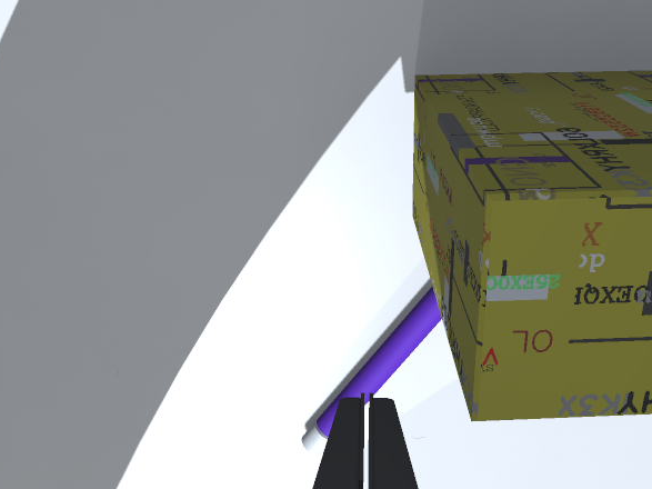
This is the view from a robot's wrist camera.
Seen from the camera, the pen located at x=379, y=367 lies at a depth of 21.0 centimetres.
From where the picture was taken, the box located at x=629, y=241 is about 9.6 centimetres away.
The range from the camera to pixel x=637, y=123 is 12.6 centimetres.
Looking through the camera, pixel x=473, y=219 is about 10.4 centimetres away.
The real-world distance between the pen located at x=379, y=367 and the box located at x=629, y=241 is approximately 12.4 centimetres.
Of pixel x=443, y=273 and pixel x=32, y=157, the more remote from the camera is pixel x=32, y=157.
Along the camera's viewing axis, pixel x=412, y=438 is 23.3 centimetres out.
